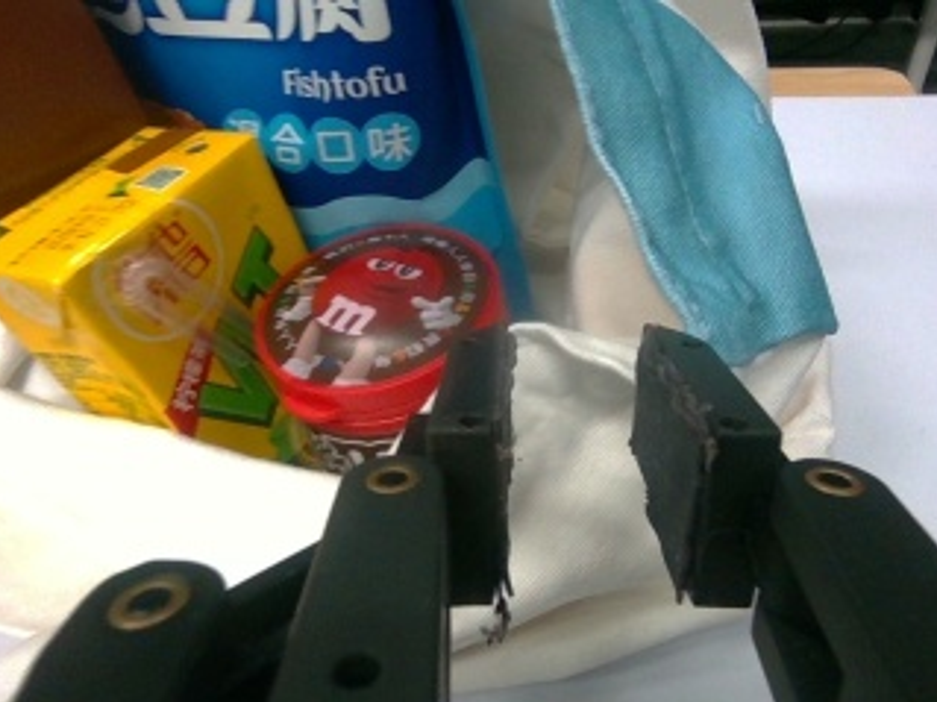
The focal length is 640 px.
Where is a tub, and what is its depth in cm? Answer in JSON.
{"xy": [380, 321], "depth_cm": 15.5}
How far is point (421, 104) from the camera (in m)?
0.161
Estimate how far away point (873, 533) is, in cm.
6.1
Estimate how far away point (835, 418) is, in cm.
20.9
